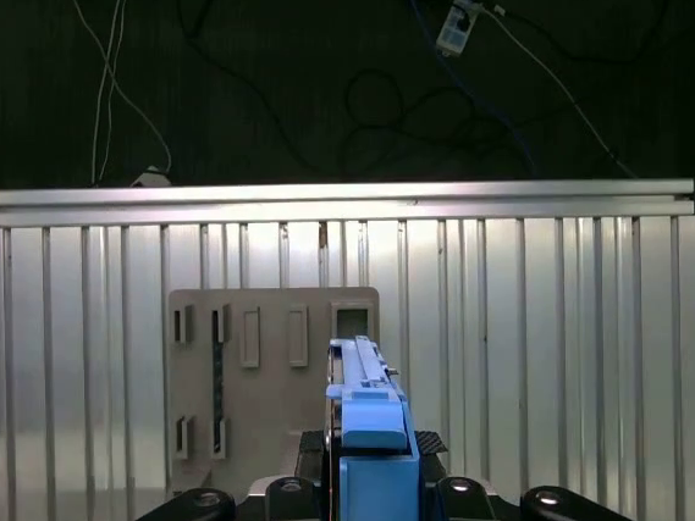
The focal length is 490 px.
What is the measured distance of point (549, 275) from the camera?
49.4 cm

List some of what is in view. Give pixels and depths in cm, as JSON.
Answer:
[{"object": "disk", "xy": [373, 452], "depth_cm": 12.8}, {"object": "ribbed metal table", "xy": [535, 336], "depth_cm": 49.2}]

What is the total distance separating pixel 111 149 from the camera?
4.264 feet

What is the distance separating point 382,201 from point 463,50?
1018mm

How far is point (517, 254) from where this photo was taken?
1.620 ft

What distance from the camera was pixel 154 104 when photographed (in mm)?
1304

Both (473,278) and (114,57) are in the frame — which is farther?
(114,57)

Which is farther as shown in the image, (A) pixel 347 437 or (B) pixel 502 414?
(B) pixel 502 414

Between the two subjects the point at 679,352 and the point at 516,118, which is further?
the point at 516,118

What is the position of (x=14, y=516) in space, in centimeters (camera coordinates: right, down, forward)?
(-33.6, 25.8, 47.0)

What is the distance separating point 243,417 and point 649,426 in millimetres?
410

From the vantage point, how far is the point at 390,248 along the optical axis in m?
0.490

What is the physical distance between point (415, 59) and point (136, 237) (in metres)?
1.065

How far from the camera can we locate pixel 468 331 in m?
0.490

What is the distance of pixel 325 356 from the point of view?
0.474 meters

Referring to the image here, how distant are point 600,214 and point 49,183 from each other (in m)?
1.343

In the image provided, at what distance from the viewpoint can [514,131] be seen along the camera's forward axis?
4.353 ft

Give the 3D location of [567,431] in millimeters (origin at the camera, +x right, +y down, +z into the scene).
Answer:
(222, 173, 490)
